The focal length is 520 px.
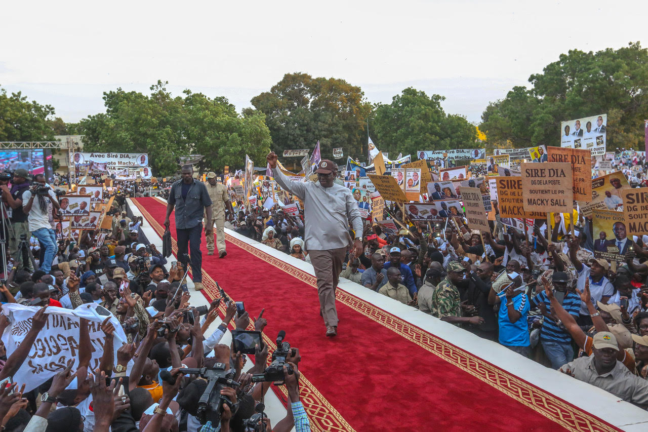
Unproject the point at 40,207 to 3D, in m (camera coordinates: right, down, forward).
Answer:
(-4.41, -0.13, 8.05)

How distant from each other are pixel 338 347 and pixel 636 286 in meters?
4.03

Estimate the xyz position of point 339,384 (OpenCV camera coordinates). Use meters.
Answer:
(0.14, 1.45, 4.45)

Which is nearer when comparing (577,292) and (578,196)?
(577,292)

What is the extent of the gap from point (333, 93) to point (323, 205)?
5697 centimetres

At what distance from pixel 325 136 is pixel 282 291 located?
51.0 m

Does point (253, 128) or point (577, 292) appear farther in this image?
point (253, 128)

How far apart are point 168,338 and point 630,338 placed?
4000 mm

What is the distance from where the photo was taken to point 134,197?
35.5 meters

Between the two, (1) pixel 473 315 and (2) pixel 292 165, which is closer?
(1) pixel 473 315

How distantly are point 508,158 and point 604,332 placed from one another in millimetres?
17256

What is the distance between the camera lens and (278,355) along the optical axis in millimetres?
3014

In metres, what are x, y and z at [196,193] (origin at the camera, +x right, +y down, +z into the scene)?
(-1.88, -0.33, 7.61)

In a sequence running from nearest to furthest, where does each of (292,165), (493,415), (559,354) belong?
(493,415), (559,354), (292,165)

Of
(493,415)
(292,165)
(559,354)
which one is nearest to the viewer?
(493,415)

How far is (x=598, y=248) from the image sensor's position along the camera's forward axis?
7605mm

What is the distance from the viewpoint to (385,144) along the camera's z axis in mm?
58156

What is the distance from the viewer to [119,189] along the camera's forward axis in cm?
3481

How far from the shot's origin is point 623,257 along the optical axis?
6973mm

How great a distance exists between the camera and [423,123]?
5162 cm

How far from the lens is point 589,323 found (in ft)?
19.4

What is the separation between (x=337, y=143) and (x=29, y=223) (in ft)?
167

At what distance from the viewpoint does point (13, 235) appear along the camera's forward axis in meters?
7.93
